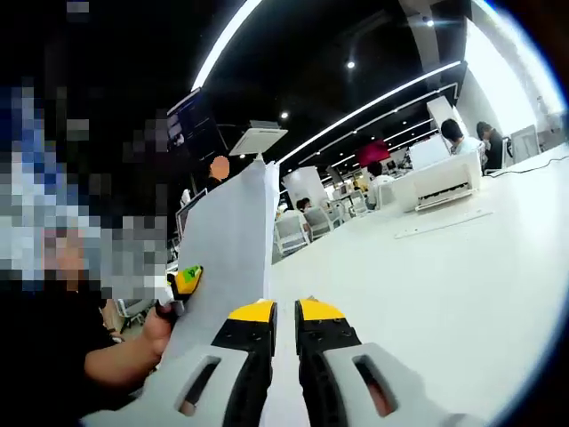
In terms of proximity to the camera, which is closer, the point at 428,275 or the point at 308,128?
the point at 428,275

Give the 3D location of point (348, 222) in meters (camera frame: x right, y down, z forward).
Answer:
(0.357, 0.035, 1.025)

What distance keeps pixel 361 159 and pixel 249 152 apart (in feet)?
7.263

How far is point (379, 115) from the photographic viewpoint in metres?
4.107

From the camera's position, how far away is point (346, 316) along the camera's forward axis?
22.1 cm

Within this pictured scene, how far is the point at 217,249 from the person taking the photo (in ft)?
0.662

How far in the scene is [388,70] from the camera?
2.362 meters

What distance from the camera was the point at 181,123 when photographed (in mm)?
688

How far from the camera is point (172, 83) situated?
62.17 inches

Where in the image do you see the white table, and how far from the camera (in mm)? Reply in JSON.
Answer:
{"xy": [427, 294], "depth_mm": 174}

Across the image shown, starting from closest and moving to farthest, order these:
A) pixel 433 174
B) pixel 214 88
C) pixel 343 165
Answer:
pixel 433 174 < pixel 214 88 < pixel 343 165

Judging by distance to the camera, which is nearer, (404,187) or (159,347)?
(159,347)

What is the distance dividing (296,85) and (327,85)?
0.616m

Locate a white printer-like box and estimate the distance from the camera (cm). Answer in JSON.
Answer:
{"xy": [444, 182], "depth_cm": 52.3}

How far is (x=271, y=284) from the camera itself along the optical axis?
0.489 metres

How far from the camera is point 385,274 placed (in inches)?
11.37

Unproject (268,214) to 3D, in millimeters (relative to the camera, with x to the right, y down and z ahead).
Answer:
(-14, -2, 164)

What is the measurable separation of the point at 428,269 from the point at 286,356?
0.797 ft

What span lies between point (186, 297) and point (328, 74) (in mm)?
3410
